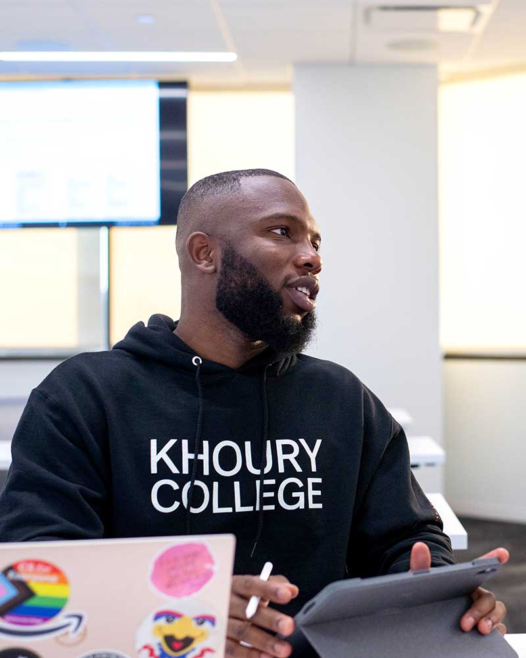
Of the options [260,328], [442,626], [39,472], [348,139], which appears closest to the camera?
[442,626]

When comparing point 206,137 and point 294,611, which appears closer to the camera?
point 294,611

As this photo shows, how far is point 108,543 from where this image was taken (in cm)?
70

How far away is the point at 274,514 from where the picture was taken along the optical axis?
130 centimetres

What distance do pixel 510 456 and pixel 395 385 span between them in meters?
0.85

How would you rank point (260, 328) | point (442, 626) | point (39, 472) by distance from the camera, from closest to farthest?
point (442, 626), point (39, 472), point (260, 328)

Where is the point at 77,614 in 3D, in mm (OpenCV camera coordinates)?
(-157, 242, 716)

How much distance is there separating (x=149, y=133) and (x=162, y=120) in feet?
0.36

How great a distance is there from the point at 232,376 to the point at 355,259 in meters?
3.34

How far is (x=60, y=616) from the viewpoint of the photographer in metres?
0.71

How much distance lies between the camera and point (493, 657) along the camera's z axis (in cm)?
97

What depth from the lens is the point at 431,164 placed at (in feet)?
15.3

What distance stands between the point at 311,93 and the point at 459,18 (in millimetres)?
978

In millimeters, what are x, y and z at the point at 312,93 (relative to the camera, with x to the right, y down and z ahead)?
(273, -1295, 4652)

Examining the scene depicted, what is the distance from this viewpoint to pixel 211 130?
5.25 metres

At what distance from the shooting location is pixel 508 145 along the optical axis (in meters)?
4.95

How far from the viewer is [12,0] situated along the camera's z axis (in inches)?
145

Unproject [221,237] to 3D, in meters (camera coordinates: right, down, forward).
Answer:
(-0.07, -0.16, 1.44)

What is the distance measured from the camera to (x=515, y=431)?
4887mm

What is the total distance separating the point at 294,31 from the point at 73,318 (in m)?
2.16

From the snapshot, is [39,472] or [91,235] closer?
[39,472]

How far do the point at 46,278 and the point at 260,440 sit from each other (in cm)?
406
